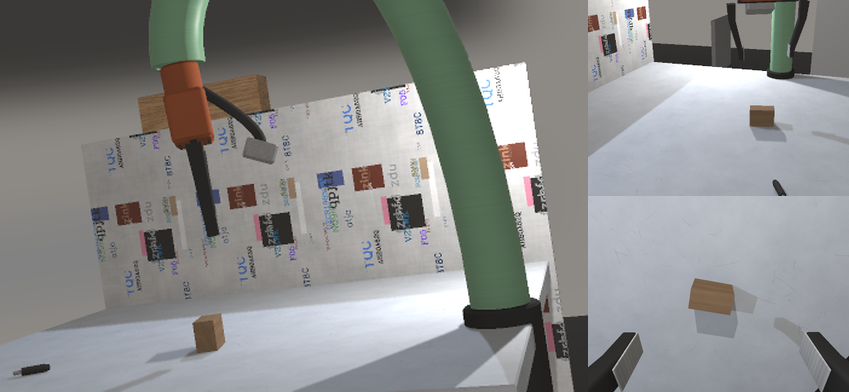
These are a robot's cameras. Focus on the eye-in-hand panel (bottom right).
**Question:** Is the closest approach of the TCP's axis to the block within 5 cm? Return JSON.
**Answer:** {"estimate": true}

**Question:** Forward distance along the approach axis, fingertips to the block in centimeters? Round it. Return JSON.
**Answer:** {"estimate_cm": 10}

